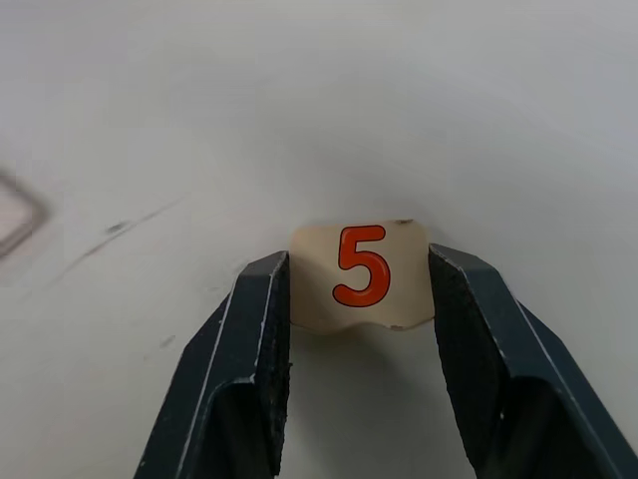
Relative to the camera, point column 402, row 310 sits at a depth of 4 inches.
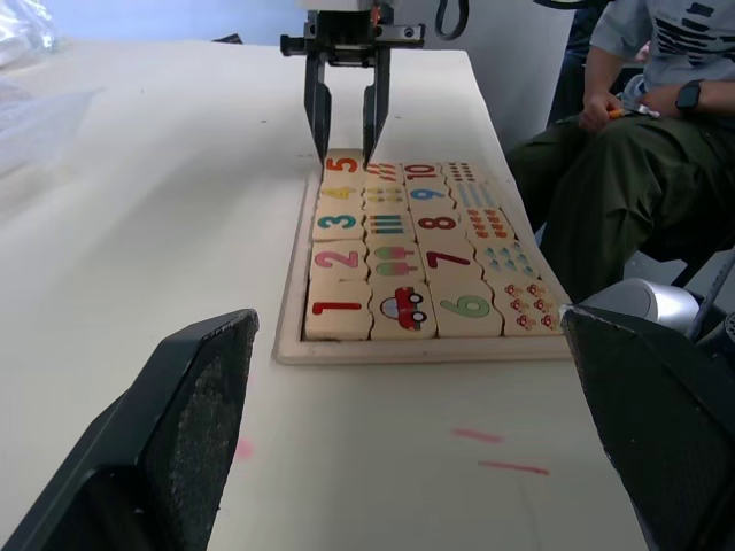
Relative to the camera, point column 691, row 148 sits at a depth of 34 inches.
